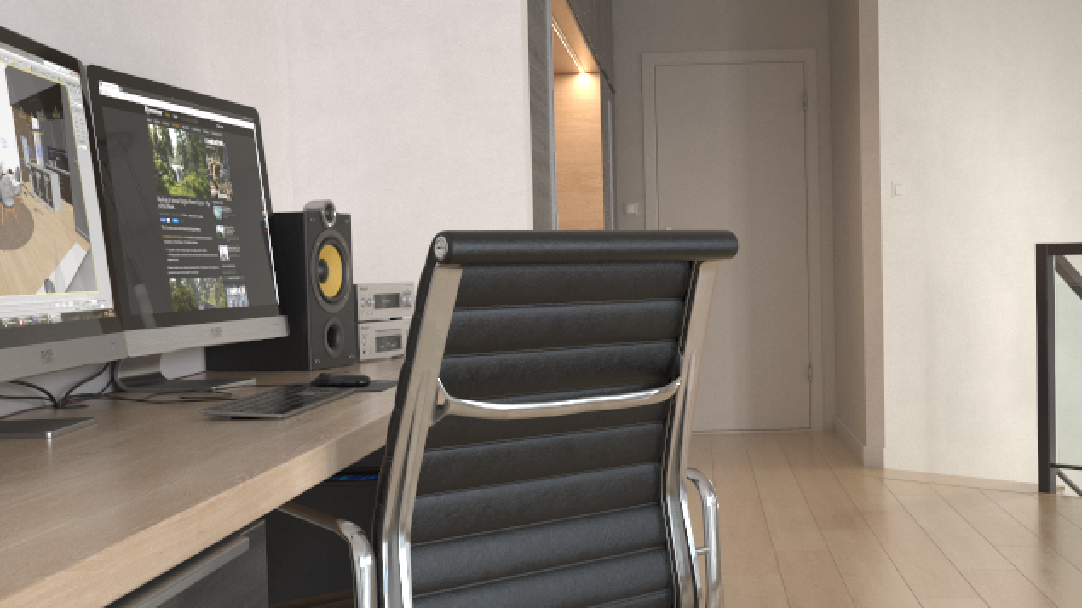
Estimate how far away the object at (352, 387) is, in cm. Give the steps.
Endpoints: (309, 382), (394, 388)
Real size ≈ 14.9 cm
Apparent size = √((394 − 309)² + (388 − 382)²) = 85 px
Focal length ≈ 1510 px
Distance from the camera = focal length × real size / apparent size = 1510 × 14.9 / 85 = 264.7 cm
